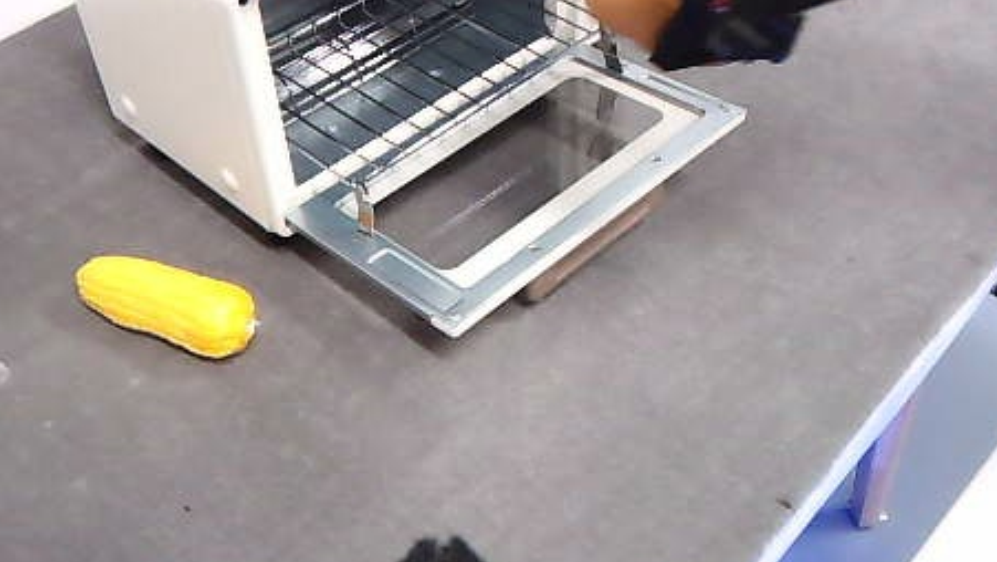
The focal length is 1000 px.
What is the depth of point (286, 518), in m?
0.551
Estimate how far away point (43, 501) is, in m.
0.566
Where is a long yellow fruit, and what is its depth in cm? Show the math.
Position in the image: (204, 313)
Endpoints: (156, 335), (175, 269)
Size in pixels = √((175 − 156)² + (335 − 269)²) = 69 px
True size ≈ 4.3 cm
Distance from the camera = focal length × true size ÷ size in pixels = 1000 × 4.3 ÷ 69 = 62.3 cm
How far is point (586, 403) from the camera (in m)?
0.593
